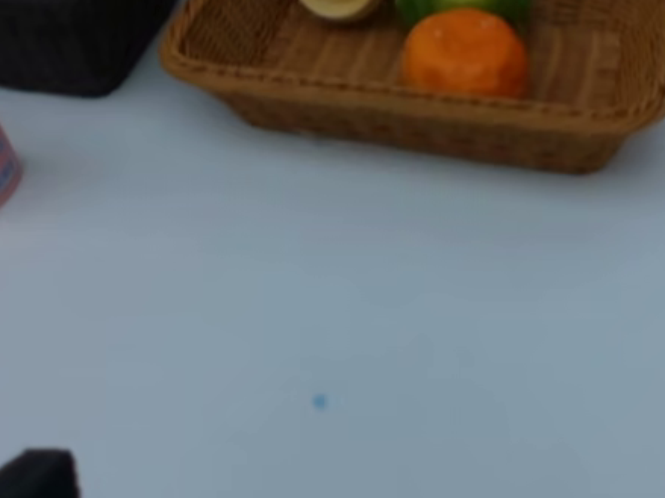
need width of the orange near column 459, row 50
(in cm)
7.1 centimeters.
